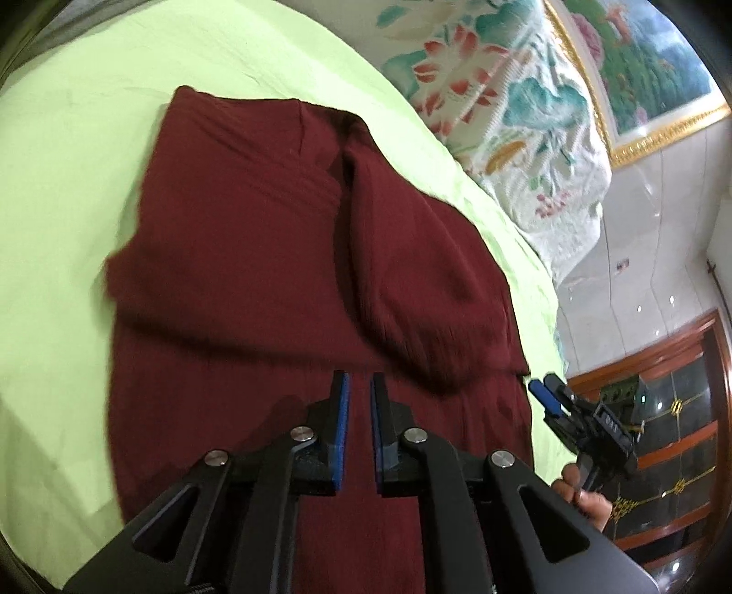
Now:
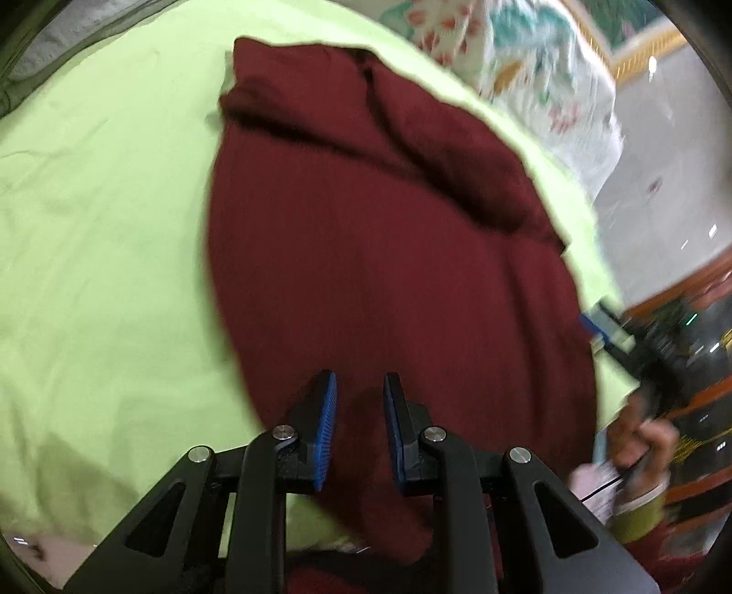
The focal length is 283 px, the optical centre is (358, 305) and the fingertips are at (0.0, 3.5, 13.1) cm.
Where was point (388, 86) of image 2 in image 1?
[370, 208]
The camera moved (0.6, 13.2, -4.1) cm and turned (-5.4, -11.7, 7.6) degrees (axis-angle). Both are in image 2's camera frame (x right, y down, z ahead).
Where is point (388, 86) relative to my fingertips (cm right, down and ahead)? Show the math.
In image 1: (370, 208)
Lens distortion: too large to triangulate
Depth ≈ 21.7 cm
Right of the camera ≈ 2.9 cm
Down from the camera ≈ -21.8 cm
Offset = (right, down, depth) - fingertips = (2.9, -21.8, 21.7) - (0.0, 3.5, 13.1) = (2.9, -25.3, 8.6) cm
If I closed now, would that point be between the fingertips? no
